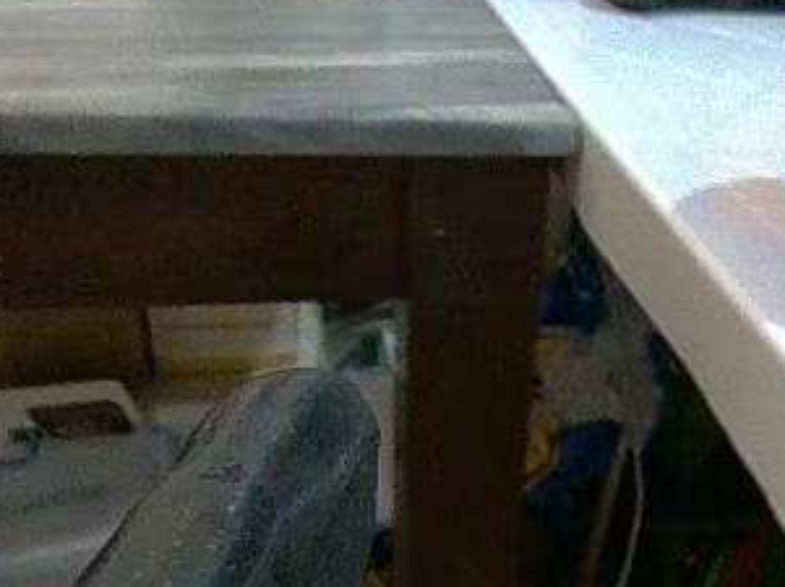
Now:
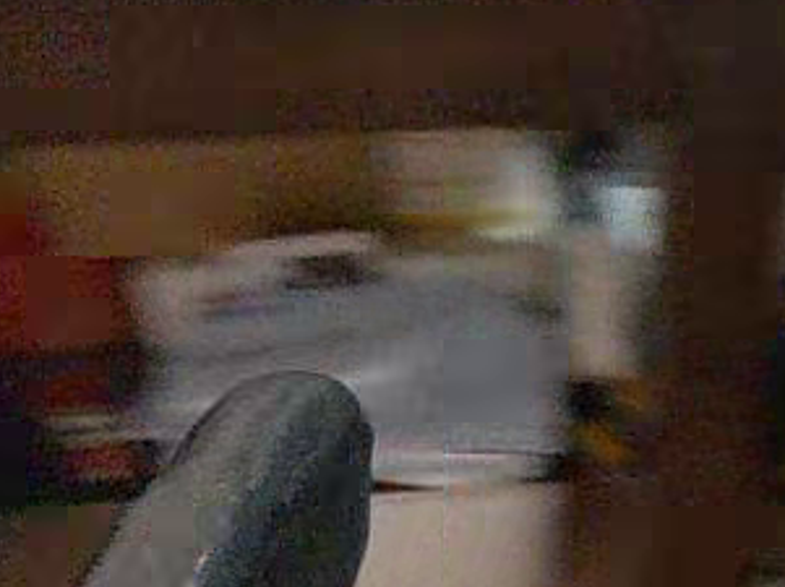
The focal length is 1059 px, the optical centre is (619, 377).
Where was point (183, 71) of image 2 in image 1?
out of view
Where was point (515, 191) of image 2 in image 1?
[294, 335]
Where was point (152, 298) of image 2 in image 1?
out of view
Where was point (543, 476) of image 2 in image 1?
out of view
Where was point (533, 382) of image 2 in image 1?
hidden
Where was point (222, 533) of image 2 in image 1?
on the gripper
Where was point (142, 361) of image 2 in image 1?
out of view
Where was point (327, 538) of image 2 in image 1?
on the gripper
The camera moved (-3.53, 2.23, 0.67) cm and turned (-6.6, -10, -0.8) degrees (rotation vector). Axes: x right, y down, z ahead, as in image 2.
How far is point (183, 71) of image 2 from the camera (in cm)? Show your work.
Same point in image 1: out of view, so can't triangulate
Depth ≈ 41.2 cm
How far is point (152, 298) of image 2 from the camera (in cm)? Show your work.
Same point in image 1: out of view, so can't triangulate
Depth ≈ 95.8 cm
